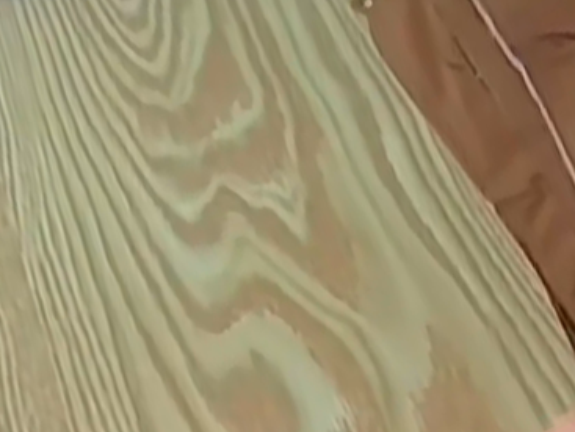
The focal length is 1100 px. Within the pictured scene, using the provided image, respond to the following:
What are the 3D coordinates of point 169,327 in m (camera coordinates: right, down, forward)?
(-0.042, 0.040, 0.395)

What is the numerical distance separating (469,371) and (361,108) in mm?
137

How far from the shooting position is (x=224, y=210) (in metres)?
0.43

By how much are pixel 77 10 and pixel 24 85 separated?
53 millimetres

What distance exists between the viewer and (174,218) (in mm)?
430

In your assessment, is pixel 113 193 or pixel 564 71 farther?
pixel 564 71

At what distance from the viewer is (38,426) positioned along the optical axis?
14.47 inches

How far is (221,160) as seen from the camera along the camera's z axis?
44.9cm

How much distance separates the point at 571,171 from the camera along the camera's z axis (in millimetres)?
450

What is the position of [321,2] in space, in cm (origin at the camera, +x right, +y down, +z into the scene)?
(1.6, -10.0, 51.7)

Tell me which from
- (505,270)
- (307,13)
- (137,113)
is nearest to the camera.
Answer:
(505,270)

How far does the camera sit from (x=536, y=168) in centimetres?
45.1

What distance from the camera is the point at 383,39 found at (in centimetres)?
50.2

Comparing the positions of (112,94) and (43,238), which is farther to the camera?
(112,94)

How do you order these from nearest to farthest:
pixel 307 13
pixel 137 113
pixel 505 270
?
pixel 505 270 → pixel 137 113 → pixel 307 13

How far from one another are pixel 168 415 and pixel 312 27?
0.21 m

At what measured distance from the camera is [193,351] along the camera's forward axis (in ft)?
1.28

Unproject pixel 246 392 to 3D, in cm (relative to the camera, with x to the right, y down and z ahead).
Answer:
(-1.4, 6.1, 37.8)

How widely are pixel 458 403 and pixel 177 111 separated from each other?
0.579 feet

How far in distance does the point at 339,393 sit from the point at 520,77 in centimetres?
18.4

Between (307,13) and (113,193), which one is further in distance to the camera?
(307,13)

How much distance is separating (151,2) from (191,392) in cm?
21.3

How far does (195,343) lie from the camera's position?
15.42 inches
